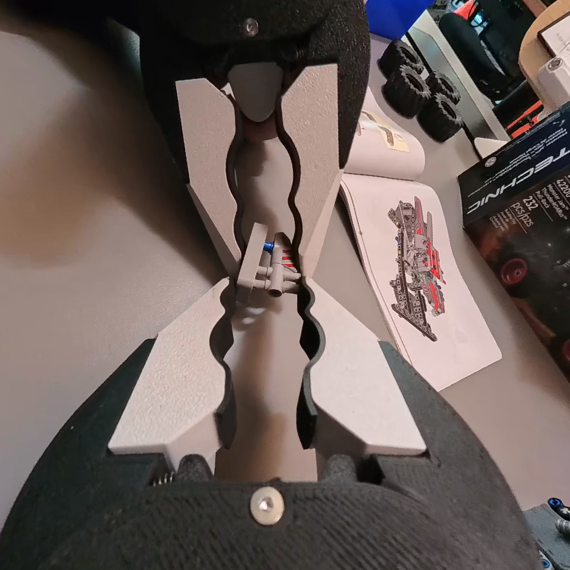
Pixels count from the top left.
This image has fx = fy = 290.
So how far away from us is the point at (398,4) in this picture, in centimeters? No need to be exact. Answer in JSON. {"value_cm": 42}
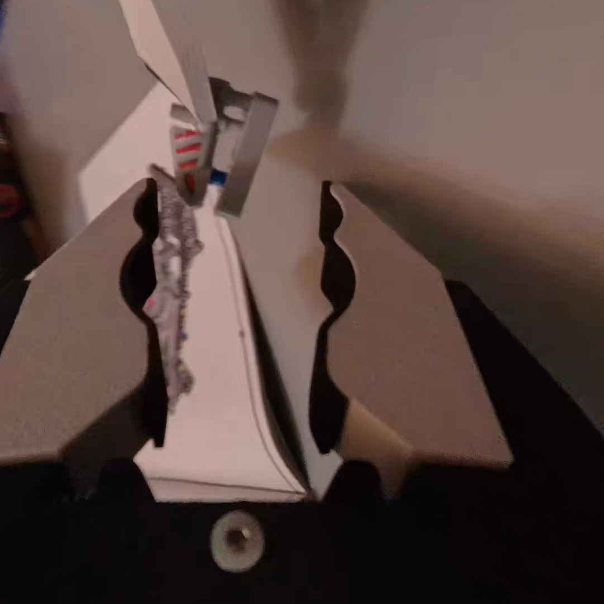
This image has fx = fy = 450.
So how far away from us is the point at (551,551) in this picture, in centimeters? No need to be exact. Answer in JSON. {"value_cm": 6}
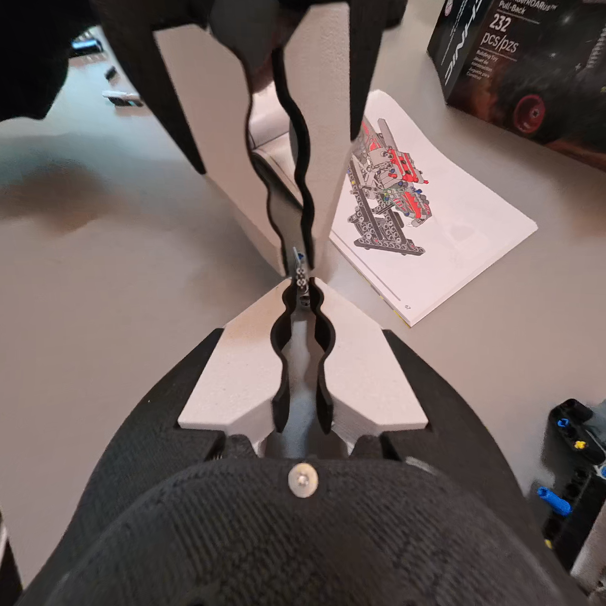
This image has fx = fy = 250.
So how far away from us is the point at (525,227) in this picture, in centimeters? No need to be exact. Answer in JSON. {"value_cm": 18}
